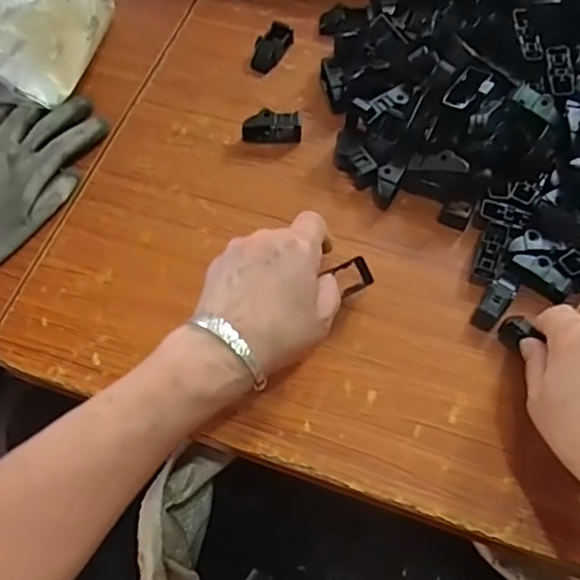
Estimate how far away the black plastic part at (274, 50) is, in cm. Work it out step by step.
Edges: (287, 24), (253, 70)
Physical size ~ 5.3 cm
Size in the image = sqrt((287 - 253)**2 + (70 - 24)**2) = 57 px
Focal length ~ 600 px
Distance = focal length * physical size / size in the image = 600 * 5.3 / 57 = 55.8 cm
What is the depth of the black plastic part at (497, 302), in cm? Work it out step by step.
Edges: (511, 275), (476, 328)
Physical size ~ 4.6 cm
Size in the image = sqrt((511 - 476)**2 + (328 - 275)**2) = 64 px
Distance = focal length * physical size / size in the image = 600 * 4.6 / 64 = 43.1 cm
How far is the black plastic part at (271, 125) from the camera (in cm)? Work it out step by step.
Edges: (241, 127), (301, 127)
Physical size ~ 5.1 cm
Size in the image = 301 - 241 = 60 px
Distance = focal length * physical size / size in the image = 600 * 5.1 / 60 = 51.0 cm
